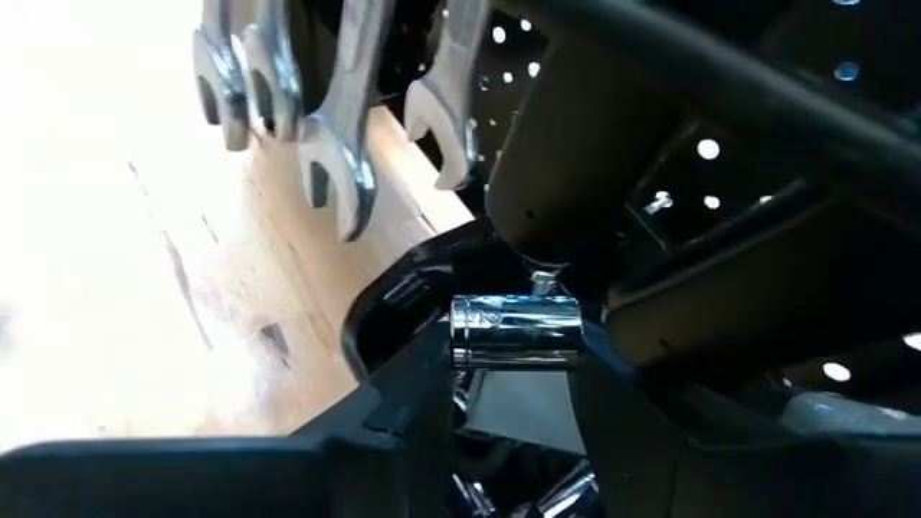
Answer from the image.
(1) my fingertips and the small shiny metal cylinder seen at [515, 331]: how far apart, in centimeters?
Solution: 1.2 centimetres
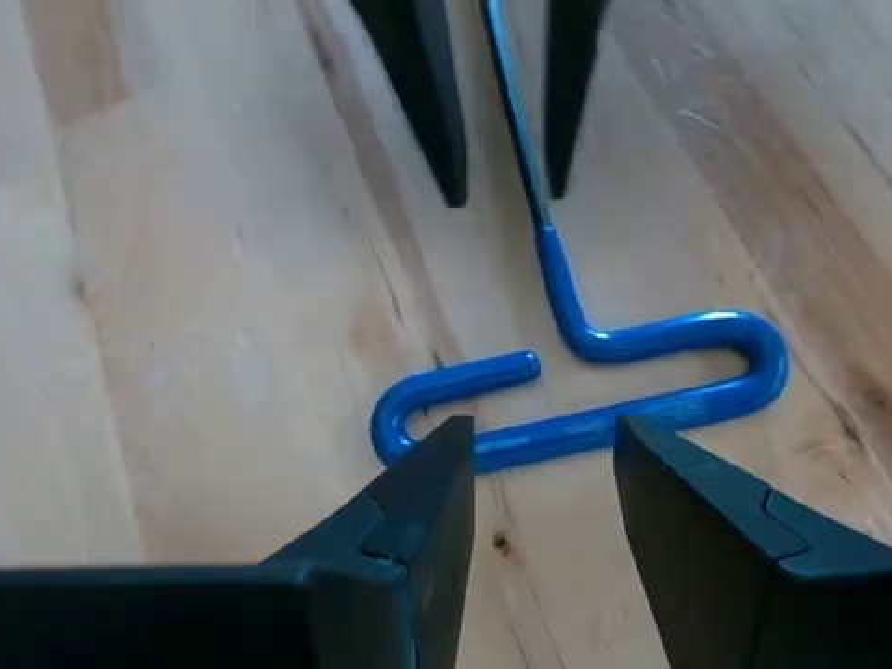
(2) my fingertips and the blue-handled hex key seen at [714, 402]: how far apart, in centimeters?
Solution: 5.7 centimetres
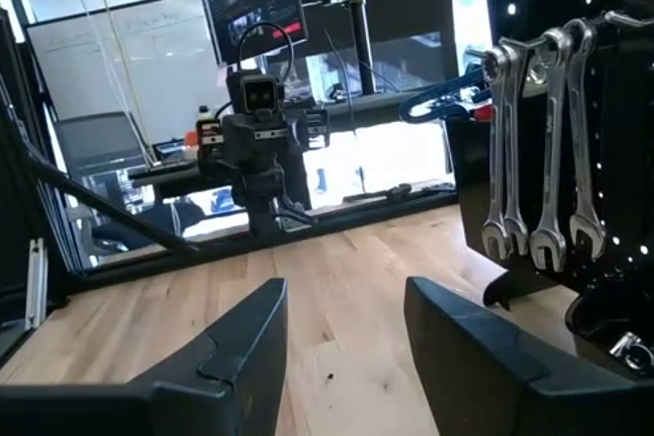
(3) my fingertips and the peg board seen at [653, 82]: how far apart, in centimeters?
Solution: 20.9 centimetres
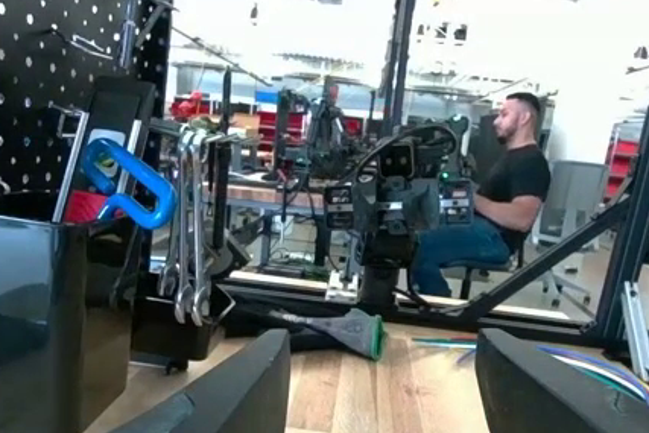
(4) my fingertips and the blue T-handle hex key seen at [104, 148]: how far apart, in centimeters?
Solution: 27.4 centimetres
